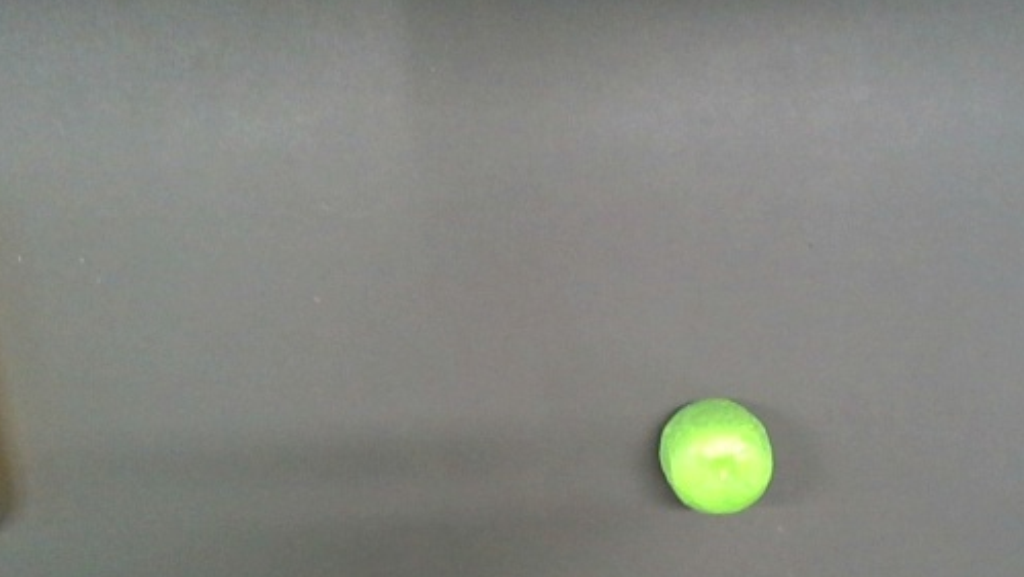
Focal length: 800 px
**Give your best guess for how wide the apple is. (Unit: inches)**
2.9 inches

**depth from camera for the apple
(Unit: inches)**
19.8 inches

